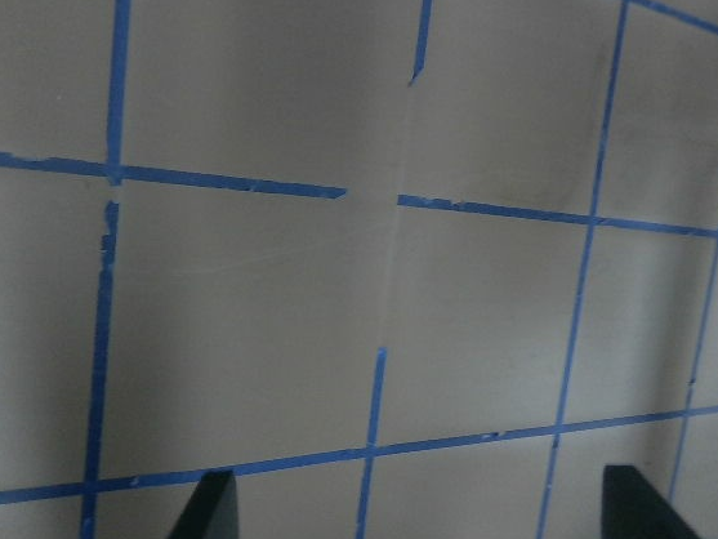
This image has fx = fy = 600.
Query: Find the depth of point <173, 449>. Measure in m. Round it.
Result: 0.49
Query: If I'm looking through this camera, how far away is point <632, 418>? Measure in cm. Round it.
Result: 77
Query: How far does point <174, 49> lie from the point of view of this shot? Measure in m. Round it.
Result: 0.44
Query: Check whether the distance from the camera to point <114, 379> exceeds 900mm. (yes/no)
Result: no
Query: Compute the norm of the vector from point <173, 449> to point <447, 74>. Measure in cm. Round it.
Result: 41
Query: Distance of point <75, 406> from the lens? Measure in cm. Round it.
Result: 45
